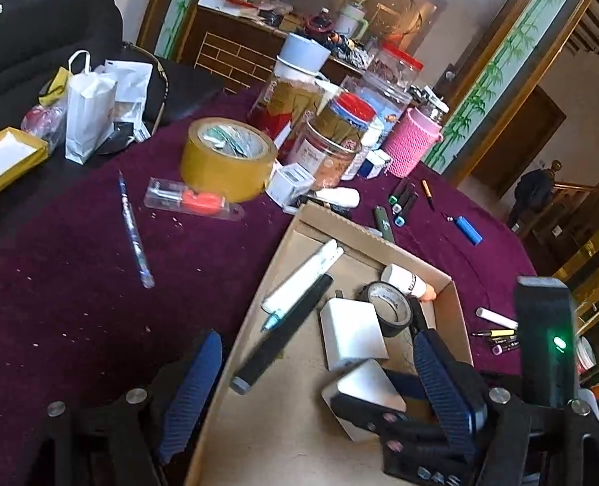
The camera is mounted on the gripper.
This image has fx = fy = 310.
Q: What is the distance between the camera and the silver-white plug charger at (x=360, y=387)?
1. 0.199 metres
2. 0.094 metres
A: 1
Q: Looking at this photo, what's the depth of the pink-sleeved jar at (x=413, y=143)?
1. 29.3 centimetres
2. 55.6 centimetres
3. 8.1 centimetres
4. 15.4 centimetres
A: 2
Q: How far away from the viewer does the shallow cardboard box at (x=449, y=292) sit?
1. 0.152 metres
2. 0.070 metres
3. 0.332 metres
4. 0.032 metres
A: 3
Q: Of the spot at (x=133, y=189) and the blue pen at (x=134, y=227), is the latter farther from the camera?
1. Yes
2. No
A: 2
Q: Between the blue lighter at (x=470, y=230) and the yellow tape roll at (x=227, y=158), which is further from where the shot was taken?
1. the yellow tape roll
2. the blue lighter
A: 2
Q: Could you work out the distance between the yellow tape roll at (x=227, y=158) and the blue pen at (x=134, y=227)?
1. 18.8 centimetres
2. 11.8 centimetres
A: 2
